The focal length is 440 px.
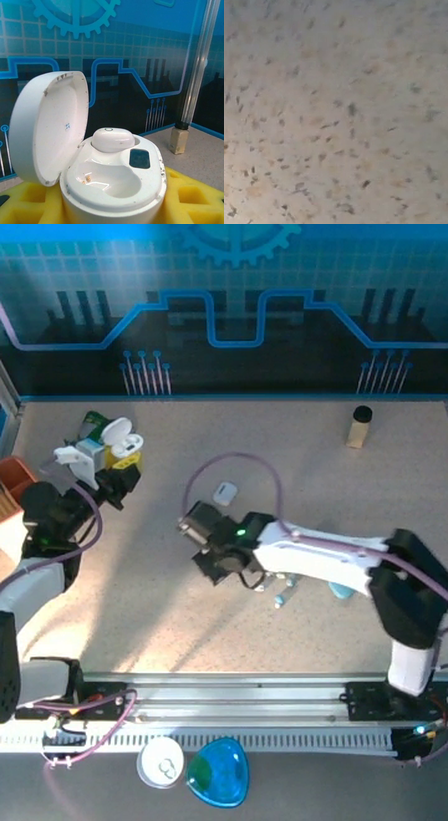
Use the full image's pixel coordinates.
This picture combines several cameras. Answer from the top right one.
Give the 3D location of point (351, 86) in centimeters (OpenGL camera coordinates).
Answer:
(0.5, 1.0, -17.7)

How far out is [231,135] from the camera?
0.547 ft

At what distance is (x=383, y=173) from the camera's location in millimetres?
180

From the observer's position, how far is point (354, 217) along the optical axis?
17.8 cm

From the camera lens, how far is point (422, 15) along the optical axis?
18.3 cm

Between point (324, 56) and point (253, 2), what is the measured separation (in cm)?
3.4

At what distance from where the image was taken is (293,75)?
172 millimetres

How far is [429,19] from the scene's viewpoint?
0.184 meters

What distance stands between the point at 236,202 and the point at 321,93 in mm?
54

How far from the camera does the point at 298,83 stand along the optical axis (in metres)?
0.172

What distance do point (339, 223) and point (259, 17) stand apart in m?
0.086

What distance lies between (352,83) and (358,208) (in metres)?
0.049

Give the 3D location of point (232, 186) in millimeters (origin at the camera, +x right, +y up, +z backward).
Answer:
(-40, -29, -167)

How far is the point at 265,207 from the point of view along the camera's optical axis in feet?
0.557
